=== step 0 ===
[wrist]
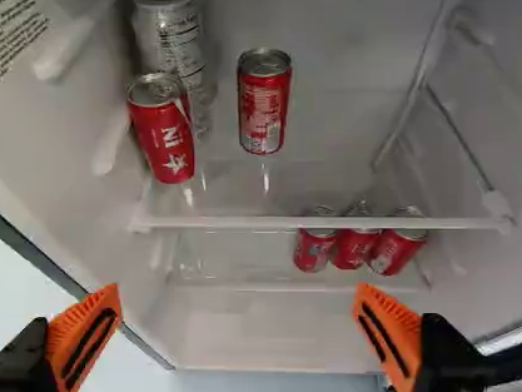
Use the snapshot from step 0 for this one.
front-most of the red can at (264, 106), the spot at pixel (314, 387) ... The red can at (264, 106)
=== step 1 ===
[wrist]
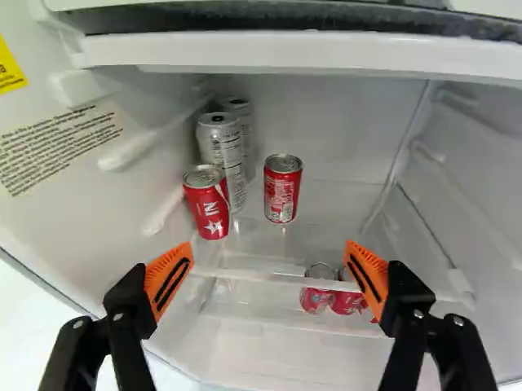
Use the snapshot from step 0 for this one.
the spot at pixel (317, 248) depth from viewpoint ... 40.7 cm
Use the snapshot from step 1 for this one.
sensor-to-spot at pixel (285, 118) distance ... 37.8 cm
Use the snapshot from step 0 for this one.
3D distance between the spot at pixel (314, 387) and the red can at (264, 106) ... 51.4 cm
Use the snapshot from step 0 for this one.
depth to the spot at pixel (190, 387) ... 52.7 cm
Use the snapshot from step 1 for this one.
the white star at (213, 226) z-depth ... 28.6 cm
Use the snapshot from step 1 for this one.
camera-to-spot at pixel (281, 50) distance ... 10.6 cm
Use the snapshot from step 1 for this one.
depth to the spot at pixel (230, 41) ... 10.5 cm
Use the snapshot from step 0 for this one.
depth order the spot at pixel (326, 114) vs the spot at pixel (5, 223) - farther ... The spot at pixel (326, 114)
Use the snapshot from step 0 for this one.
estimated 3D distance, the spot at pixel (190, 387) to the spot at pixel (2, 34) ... 58.6 cm
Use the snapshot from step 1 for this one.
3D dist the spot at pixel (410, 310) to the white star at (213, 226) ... 24.2 cm
